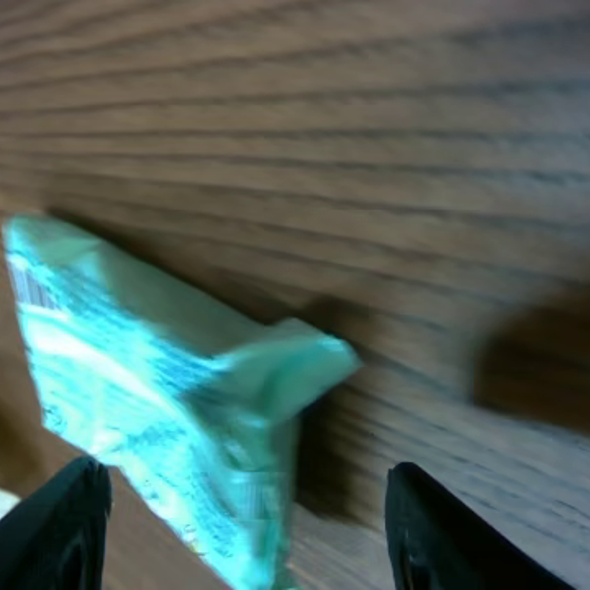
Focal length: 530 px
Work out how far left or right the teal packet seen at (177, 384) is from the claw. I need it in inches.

left 0.7 in

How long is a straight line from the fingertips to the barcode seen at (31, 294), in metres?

around 0.093 m

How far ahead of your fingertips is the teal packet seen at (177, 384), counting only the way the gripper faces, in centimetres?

around 2.4 cm

